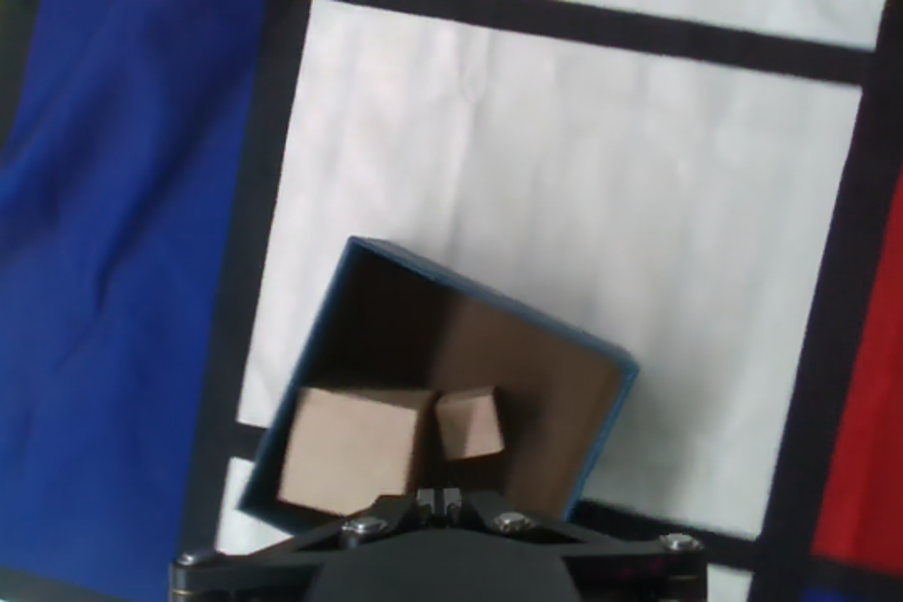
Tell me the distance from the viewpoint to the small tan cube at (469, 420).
Roughly 39.1cm.
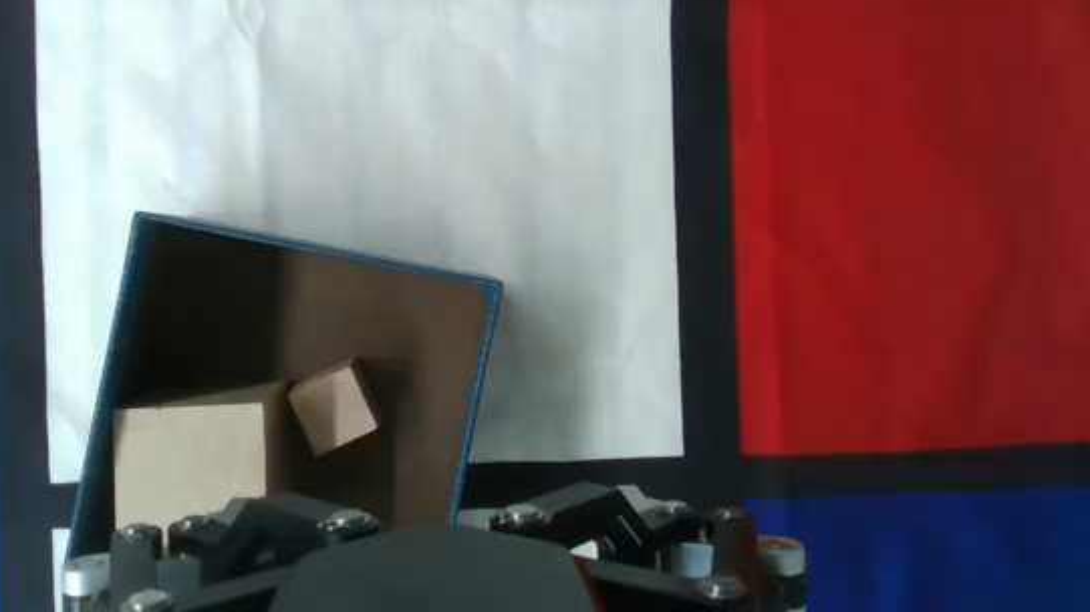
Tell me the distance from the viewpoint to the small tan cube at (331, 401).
Roughly 39.6cm.
